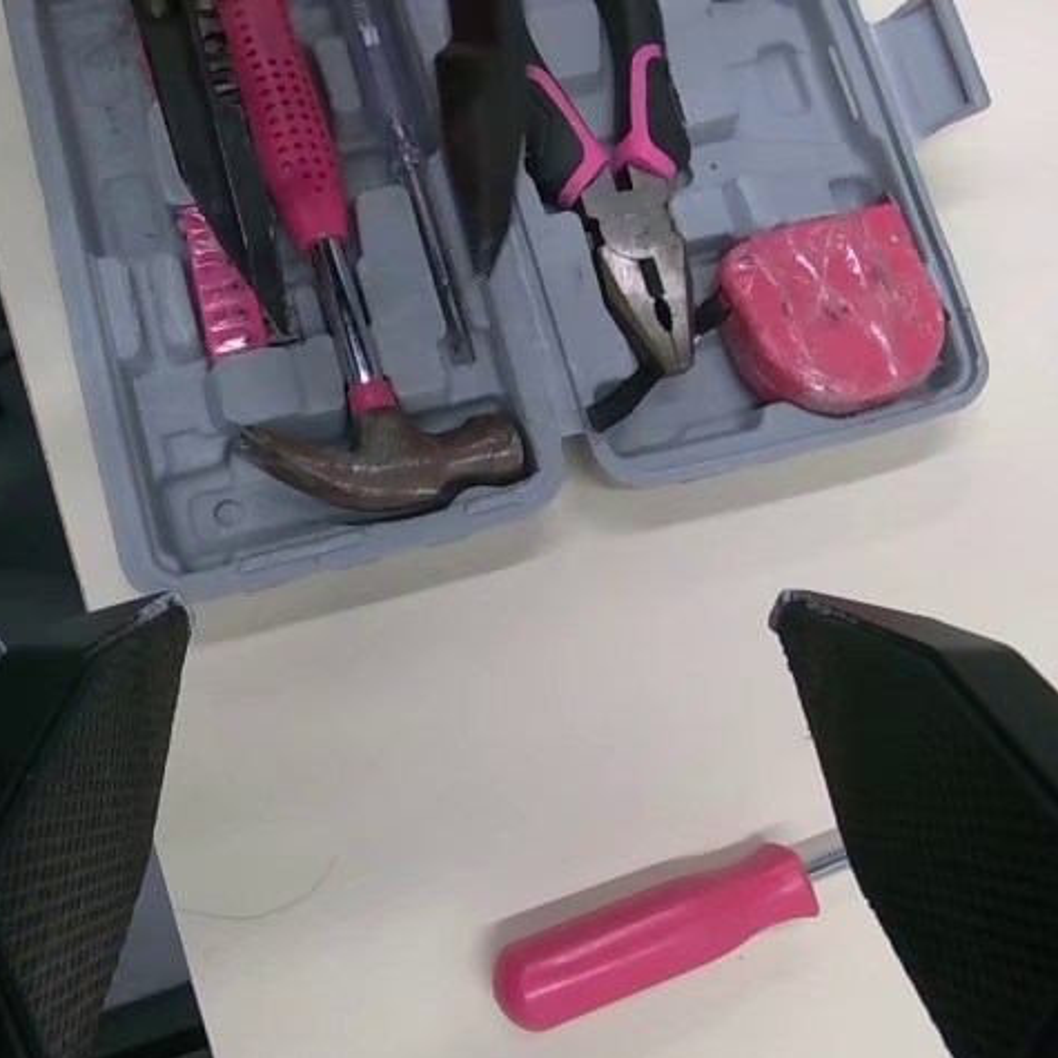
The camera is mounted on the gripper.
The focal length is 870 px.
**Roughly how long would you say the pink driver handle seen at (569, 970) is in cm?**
It's 8.7 cm long.

